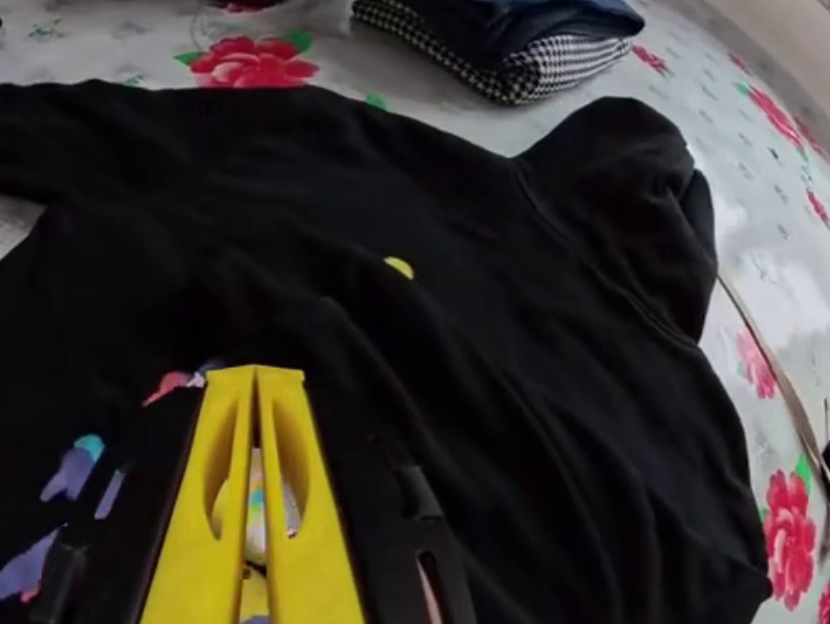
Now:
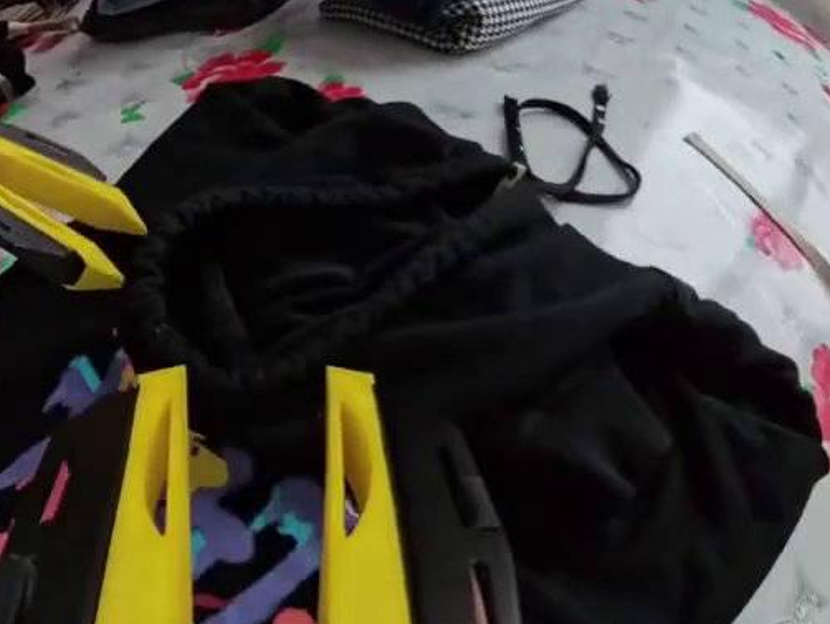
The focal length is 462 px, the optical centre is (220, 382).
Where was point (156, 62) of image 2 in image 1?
[155, 27]
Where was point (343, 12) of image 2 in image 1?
[382, 20]
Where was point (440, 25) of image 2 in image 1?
[492, 69]
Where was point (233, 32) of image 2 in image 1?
[250, 11]
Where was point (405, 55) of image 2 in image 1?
[451, 92]
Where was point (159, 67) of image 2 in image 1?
[159, 34]
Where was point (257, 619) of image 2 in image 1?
out of view
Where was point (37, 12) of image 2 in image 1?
out of view
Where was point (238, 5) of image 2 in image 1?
out of view
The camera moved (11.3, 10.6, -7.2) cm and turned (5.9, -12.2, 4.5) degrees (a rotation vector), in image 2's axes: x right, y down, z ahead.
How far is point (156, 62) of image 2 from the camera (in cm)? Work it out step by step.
In image 1: (155, 27)
Lens distortion: too large to triangulate
Estimated depth ≈ 73.4 cm
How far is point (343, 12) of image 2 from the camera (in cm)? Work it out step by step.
In image 1: (382, 20)
Lens distortion: too large to triangulate
Estimated depth ≈ 60.9 cm
